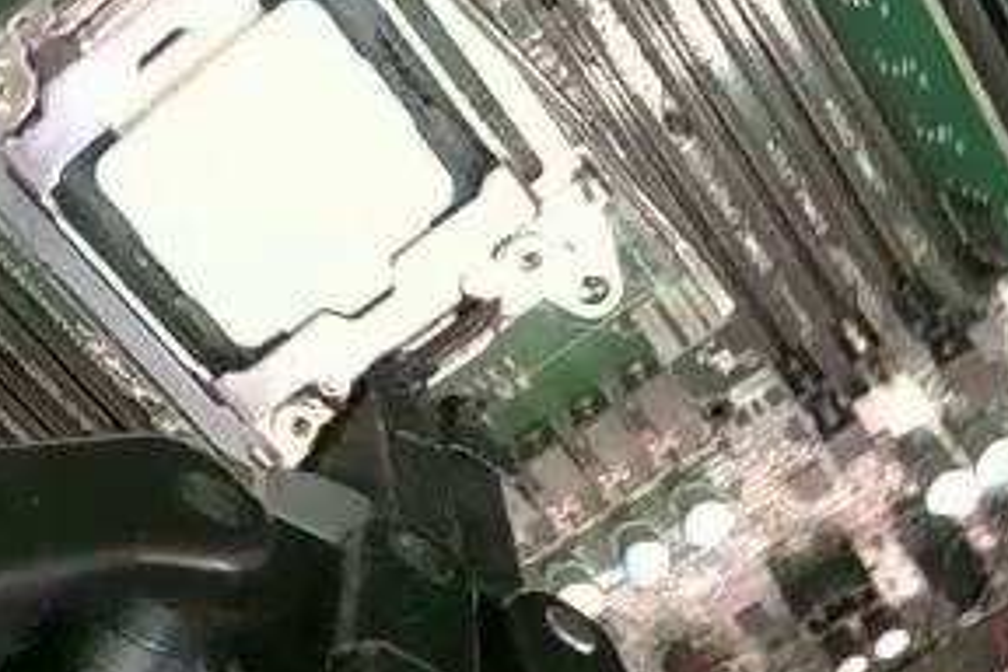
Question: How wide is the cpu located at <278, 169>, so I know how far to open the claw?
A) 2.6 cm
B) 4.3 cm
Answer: B)

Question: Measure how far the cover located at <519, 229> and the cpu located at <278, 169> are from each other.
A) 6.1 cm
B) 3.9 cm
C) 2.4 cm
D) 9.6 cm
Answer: B)

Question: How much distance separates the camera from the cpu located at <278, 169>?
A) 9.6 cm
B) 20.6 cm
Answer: B)

